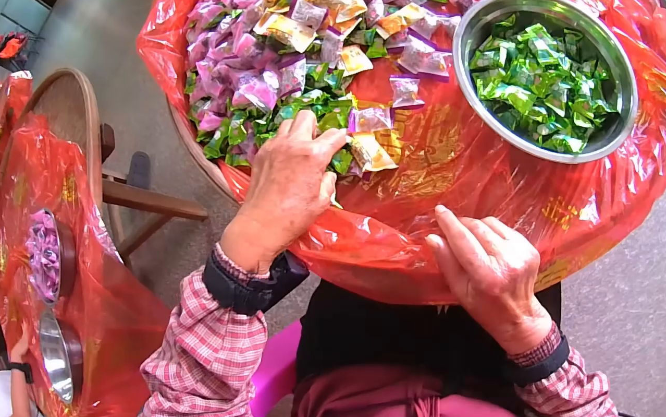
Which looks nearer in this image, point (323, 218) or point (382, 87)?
point (323, 218)

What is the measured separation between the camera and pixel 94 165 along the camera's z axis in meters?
0.48

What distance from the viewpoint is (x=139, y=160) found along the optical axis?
1.25 meters

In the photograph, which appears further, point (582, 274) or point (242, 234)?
point (582, 274)

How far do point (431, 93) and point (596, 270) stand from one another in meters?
0.89

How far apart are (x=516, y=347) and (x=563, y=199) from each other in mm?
151

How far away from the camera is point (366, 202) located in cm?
33.7

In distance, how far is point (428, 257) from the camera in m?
0.27

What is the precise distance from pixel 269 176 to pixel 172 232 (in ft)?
3.53

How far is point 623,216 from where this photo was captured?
0.23 meters

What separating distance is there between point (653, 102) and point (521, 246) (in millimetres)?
290

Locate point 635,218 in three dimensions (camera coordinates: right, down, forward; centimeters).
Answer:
(32.1, 1.4, 22.9)

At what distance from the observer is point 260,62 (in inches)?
14.28

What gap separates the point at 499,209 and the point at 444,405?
0.20m

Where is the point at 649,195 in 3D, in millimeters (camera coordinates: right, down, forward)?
(334, -11, 215)

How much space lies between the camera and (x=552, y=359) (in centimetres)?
22.0

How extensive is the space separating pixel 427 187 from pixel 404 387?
0.21m

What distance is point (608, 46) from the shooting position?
0.729ft

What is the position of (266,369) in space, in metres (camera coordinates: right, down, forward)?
(-0.107, 0.245, 0.440)

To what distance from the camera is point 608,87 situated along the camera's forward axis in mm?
246
